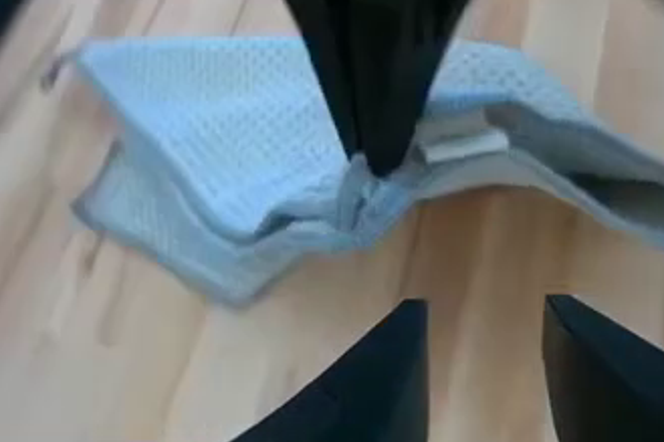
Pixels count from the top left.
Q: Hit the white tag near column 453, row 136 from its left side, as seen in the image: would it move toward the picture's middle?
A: No
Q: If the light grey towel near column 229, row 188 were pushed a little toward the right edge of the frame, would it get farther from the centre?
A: No
